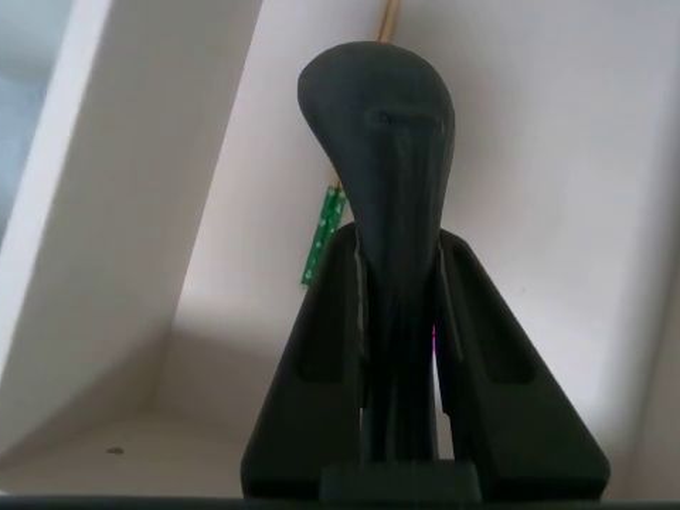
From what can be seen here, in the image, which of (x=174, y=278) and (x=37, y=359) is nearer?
(x=37, y=359)

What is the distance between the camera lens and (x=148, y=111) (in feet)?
0.83

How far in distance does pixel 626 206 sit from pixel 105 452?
355mm

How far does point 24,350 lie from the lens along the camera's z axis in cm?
21.6

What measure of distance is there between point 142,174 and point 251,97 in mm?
109

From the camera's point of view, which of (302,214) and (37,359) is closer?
(37,359)

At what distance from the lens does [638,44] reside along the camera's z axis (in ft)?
1.01

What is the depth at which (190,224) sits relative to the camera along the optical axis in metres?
0.33

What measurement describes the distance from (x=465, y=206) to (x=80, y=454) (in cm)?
27.5

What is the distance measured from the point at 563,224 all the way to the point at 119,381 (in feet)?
1.01

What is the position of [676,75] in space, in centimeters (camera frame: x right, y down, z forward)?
(22.9, -12.2, 30.3)

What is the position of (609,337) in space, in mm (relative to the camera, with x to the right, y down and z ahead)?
(175, 54, 292)

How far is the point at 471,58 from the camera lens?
326 mm

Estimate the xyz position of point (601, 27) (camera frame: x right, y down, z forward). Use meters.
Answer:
(0.182, -0.159, 0.313)

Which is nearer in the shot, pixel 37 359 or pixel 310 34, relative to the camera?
pixel 37 359

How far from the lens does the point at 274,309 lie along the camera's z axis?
32.9 cm

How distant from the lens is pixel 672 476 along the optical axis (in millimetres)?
233

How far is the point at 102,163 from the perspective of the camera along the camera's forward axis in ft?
0.76

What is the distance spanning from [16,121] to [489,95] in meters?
0.80

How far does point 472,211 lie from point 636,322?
0.13 m

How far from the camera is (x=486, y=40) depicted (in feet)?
1.07
